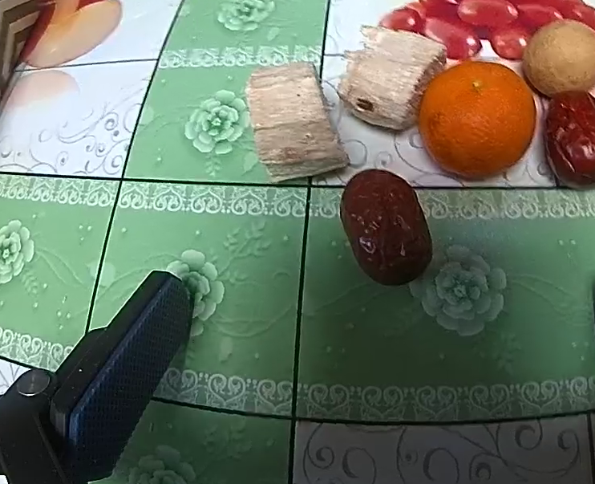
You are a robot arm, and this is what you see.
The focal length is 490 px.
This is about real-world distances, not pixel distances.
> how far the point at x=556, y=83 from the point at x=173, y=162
112mm.
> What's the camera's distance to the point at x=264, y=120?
112mm.
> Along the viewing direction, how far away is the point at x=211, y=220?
133mm.
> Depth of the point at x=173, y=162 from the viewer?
142mm.
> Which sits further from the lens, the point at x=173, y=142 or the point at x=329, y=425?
The point at x=173, y=142.
